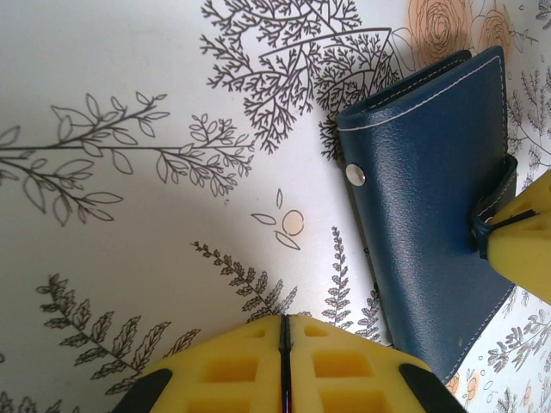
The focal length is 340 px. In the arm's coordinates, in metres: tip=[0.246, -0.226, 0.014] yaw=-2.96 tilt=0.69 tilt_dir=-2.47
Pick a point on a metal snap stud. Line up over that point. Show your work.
Metal snap stud: pixel (355, 175)
Spot straight below the gripper: (281, 327)
Error right in the picture ~ 0.018 m
Error up in the picture ~ 0.042 m
Picture right, in the arm's axes = (cos(yaw), sin(yaw)) = (cos(-2.96), sin(-2.96)) = (-0.984, -0.181)
Picture up, in the arm's axes = (-sin(yaw), cos(yaw)) = (0.181, -0.984)
Move = error right * picture right + error up * picture up = 0.018 * (-0.984, -0.181) + 0.042 * (0.181, -0.984) = (-0.010, -0.045) m
Target = tip + move = (0.246, -0.226) + (-0.010, -0.045) = (0.236, -0.271) m
Length of the move = sqrt((-0.010)**2 + (-0.045)**2) = 0.046 m
Already lined up (within 0.02 m)? 0.046 >= 0.02, so no
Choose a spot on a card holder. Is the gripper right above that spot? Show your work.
Card holder: pixel (430, 216)
Spot straight below the gripper: (281, 327)
Error right in the picture ~ 0.044 m
Error up in the picture ~ 0.030 m
Picture right, in the arm's axes = (cos(yaw), sin(yaw)) = (cos(-2.96), sin(-2.96)) = (-0.984, -0.181)
Picture up, in the arm's axes = (-sin(yaw), cos(yaw)) = (0.181, -0.984)
Move = error right * picture right + error up * picture up = 0.044 * (-0.984, -0.181) + 0.030 * (0.181, -0.984) = (-0.038, -0.037) m
Target = tip + move = (0.246, -0.226) + (-0.038, -0.037) = (0.208, -0.263) m
Length of the move = sqrt((-0.038)**2 + (-0.037)**2) = 0.053 m
Lined up (within 0.02 m)? 0.053 >= 0.02, so no
